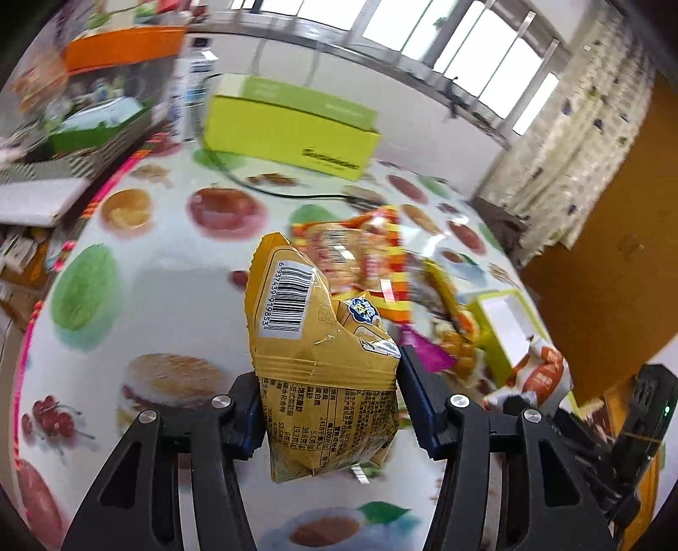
Checking: how far is the fruit-print tablecloth at 161,271 from my camera right now? Give it in metres. Leave out the unit.
0.19
Tell me the distance from the viewpoint to the yellow snack bag at 314,339. Give it in metres. Leave out the unit.
0.09
Which is further into the scene, point 212,241 or point 333,204?
point 333,204
